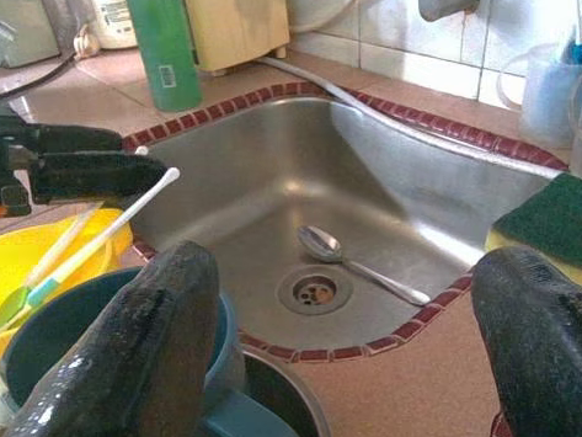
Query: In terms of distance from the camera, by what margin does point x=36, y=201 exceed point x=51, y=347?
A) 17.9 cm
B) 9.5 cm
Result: B) 9.5 cm
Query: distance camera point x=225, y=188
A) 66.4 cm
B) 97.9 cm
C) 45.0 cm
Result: A) 66.4 cm
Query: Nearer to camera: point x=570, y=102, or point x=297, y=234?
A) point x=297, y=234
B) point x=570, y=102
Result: B) point x=570, y=102
